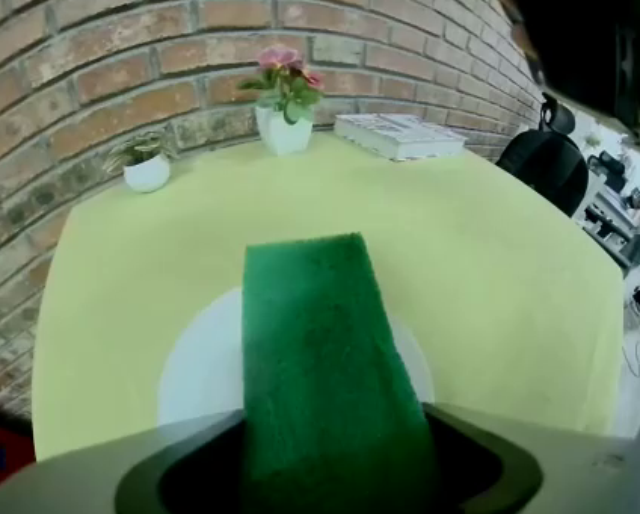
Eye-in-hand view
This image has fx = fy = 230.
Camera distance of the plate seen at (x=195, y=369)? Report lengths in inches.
4.3 in
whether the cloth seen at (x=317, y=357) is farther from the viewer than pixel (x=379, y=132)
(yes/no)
no
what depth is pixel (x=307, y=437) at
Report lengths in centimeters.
6.8 cm
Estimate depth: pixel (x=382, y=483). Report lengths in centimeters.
5.4 cm
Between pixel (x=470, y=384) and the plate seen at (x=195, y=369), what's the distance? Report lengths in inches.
6.8 in
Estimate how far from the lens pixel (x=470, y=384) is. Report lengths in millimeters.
117 mm
